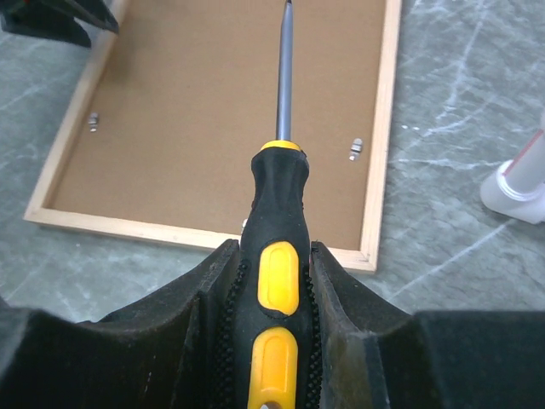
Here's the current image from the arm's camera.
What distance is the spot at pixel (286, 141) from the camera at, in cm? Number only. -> 13.4
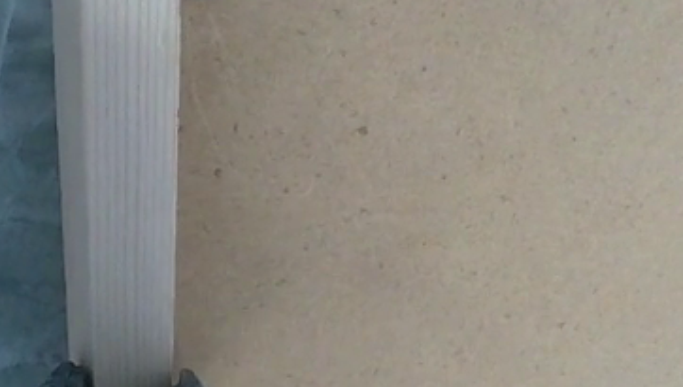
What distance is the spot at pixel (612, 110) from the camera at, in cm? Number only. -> 17.9
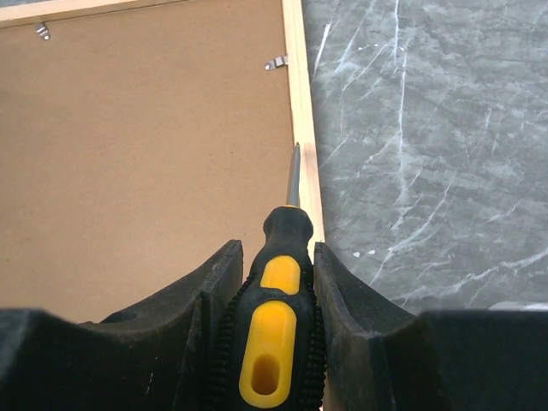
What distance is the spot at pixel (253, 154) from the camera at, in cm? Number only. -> 27.9
